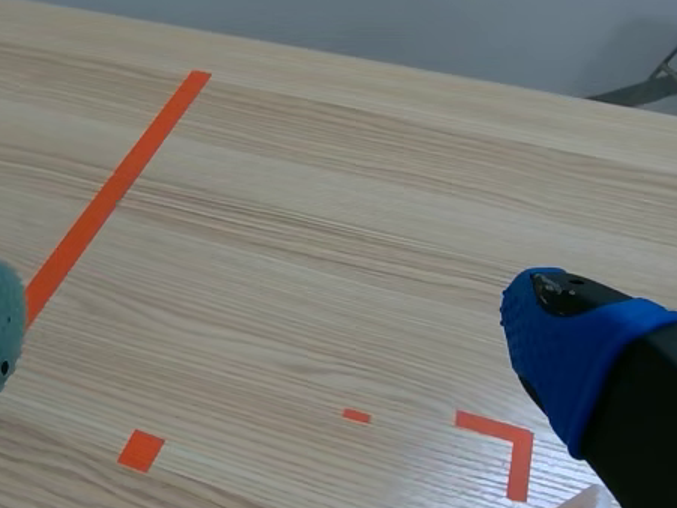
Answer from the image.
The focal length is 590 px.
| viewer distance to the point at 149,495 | 30 cm |
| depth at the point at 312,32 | 112 cm |
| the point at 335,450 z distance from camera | 32 cm |
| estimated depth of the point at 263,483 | 31 cm |
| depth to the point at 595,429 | 9 cm |
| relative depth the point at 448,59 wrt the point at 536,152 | 75 cm |
